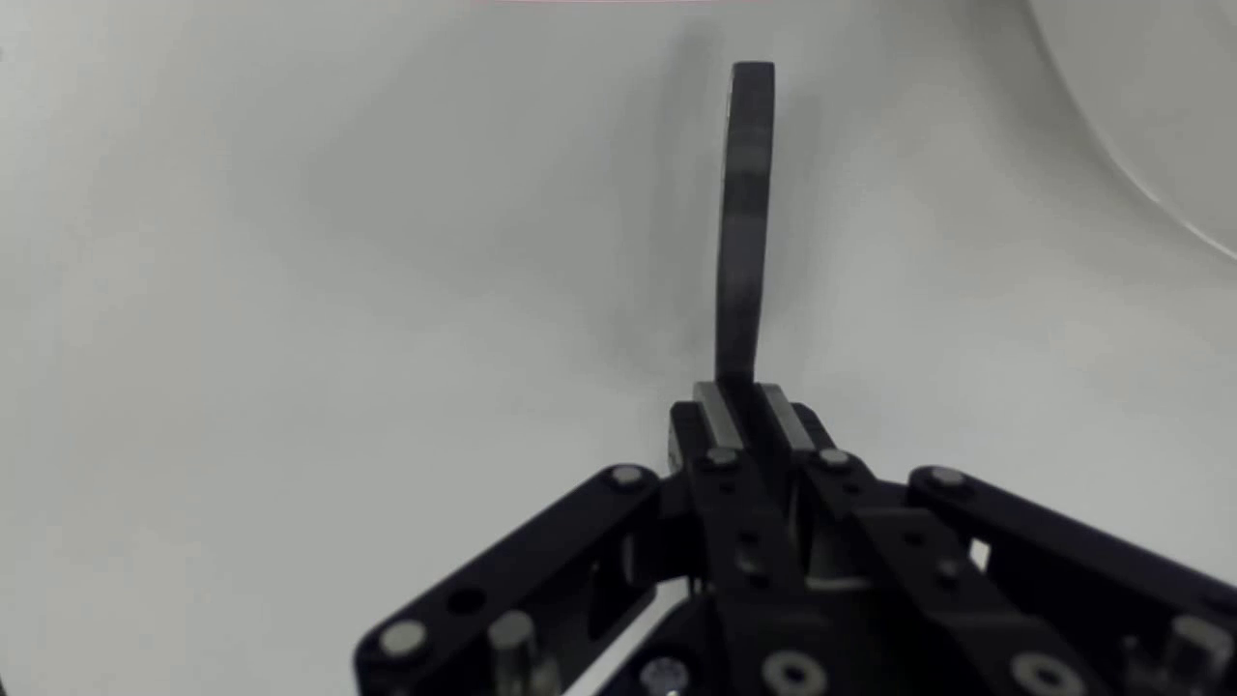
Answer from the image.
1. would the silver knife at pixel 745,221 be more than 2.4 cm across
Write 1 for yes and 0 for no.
0
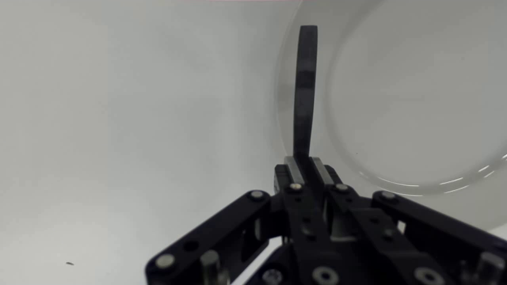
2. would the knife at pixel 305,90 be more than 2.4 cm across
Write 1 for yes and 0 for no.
0
